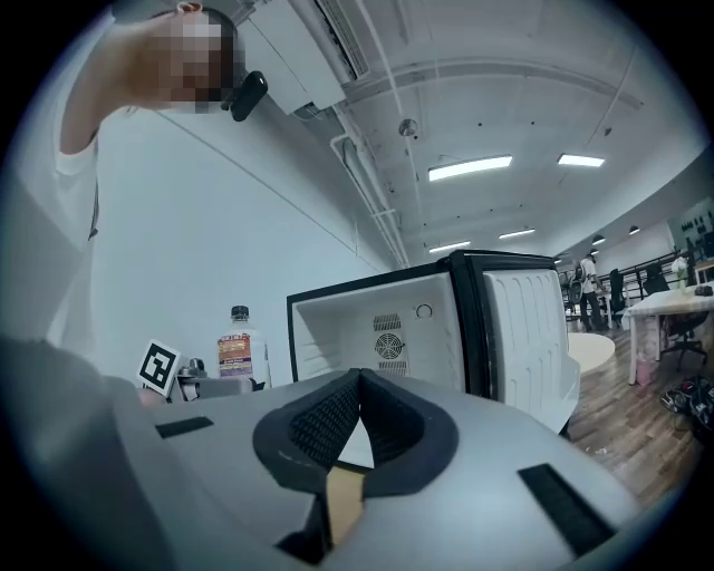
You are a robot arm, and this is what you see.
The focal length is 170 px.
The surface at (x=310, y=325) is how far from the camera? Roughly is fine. 18 in
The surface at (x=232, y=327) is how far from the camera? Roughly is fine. 9 in
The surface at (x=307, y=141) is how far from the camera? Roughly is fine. 64 in
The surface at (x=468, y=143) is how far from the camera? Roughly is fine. 81 in
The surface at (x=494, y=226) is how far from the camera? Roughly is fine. 164 in
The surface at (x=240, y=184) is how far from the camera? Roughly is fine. 33 in
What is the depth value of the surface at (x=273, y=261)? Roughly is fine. 41 in
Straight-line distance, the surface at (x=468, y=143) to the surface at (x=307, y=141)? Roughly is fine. 103 in
